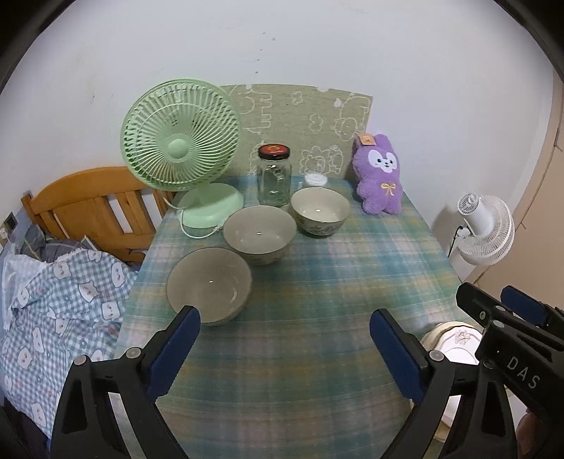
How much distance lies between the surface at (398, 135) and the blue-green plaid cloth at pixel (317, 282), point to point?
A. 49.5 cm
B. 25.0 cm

A

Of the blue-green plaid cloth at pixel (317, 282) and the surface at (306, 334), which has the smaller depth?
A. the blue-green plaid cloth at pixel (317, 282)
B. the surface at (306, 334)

B

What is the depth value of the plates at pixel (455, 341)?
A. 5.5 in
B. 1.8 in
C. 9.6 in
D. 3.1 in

C

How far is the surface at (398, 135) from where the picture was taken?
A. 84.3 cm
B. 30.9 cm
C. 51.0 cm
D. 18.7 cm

C

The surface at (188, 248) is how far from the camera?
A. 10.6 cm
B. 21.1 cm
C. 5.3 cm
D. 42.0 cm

D

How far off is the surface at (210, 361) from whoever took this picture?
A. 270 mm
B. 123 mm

A

